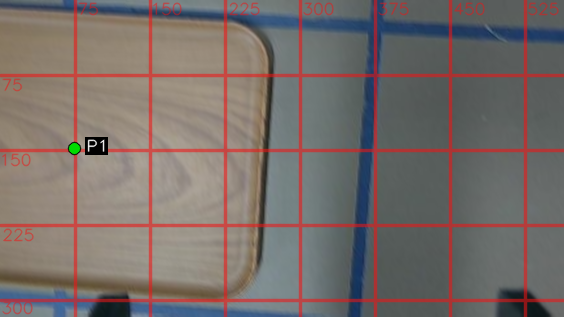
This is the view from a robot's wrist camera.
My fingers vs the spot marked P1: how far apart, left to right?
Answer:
169 millimeters to the left
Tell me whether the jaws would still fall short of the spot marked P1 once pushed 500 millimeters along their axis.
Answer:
no
